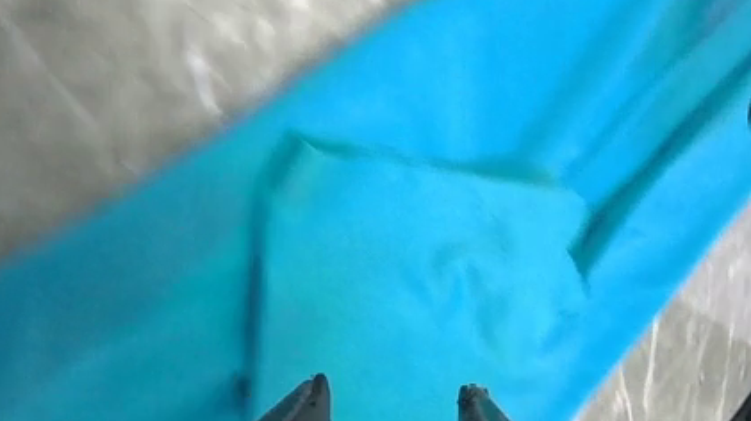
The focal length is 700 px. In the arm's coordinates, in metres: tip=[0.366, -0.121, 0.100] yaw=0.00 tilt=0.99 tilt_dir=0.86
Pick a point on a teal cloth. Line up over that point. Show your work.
Teal cloth: at (480, 197)
Spot straight below the gripper: (210, 336)
Offset right in the image: about 0.113 m
Offset up in the image: about 0.039 m
Image right, in the arm's axes = (cos(yaw), sin(yaw)) = (cos(0.00), sin(0.00)) = (1.000, 0.000)
Image up, in the arm's axes = (-sin(yaw), cos(yaw)) = (0.000, 1.000)
Move = offset right * image right + offset up * image up = 0.113 * (1.000, 0.000) + 0.039 * (0.000, 1.000) = (0.113, 0.039) m
New position = tip + move = (0.366, -0.121) + (0.113, 0.039) = (0.479, -0.082) m
Length of the move = sqrt(0.113^2 + 0.039^2) = 0.120 m
Lined up before moving (within 0.02 m)? 0.120 >= 0.02, so no
